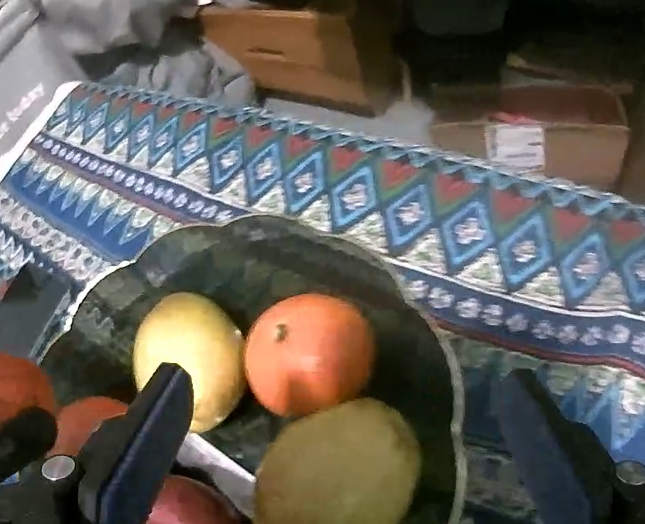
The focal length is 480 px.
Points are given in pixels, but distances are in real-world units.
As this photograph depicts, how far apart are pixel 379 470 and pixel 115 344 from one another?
19.9 centimetres

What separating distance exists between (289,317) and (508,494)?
130mm

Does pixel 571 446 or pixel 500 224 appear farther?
pixel 500 224

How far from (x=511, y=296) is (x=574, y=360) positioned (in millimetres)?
52

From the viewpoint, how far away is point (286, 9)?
2.351ft

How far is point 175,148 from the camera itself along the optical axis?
358 mm

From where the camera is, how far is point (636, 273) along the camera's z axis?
0.202 metres

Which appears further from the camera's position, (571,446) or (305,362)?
(305,362)

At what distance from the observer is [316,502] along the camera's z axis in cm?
16.4

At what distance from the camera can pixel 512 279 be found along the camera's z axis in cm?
24.3

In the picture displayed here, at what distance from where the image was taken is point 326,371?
207 millimetres

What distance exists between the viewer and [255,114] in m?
0.350

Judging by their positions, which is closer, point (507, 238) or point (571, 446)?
point (571, 446)

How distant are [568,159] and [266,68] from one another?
560mm

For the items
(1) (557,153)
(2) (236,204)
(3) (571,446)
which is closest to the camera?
(3) (571,446)

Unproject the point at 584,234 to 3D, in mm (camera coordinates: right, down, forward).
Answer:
(144, -15, 235)

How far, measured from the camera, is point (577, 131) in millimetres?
530

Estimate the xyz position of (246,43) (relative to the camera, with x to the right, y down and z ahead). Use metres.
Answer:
(-0.143, -0.401, 0.810)

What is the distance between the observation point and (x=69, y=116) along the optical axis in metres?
0.435

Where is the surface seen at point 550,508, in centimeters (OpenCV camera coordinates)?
(4.3, 4.8, 7.6)

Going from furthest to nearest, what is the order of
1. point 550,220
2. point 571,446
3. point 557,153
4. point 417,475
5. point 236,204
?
1. point 557,153
2. point 236,204
3. point 550,220
4. point 417,475
5. point 571,446

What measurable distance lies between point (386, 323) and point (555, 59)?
640 mm

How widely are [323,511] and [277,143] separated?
0.240 metres
